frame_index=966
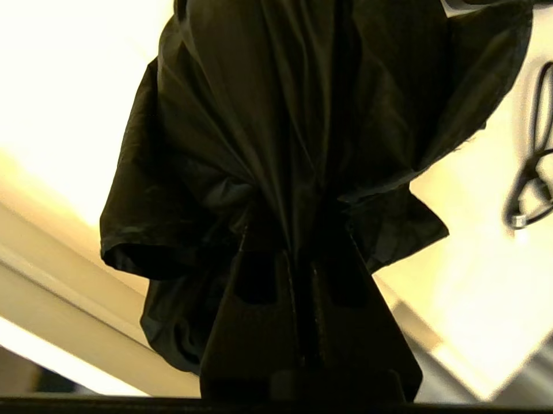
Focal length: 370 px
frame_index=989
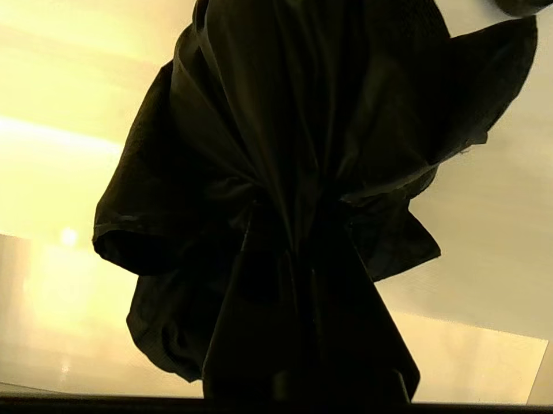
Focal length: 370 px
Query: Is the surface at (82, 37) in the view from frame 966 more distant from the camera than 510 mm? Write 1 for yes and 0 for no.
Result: 0
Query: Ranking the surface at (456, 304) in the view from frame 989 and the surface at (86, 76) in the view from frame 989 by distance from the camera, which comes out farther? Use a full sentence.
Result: Seen from the camera, of the surface at (456, 304) in the view from frame 989 and the surface at (86, 76) in the view from frame 989 the further one is the surface at (456, 304) in the view from frame 989.
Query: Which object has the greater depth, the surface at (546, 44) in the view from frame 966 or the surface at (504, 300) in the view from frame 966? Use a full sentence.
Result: Given the surface at (546, 44) in the view from frame 966 and the surface at (504, 300) in the view from frame 966, the farther one from the lens is the surface at (504, 300) in the view from frame 966.
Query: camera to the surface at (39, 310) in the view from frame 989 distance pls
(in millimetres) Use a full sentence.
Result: Measured from the camera, the surface at (39, 310) in the view from frame 989 is 310 mm away.
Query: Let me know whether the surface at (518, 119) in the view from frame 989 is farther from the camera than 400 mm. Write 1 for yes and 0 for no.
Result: 0
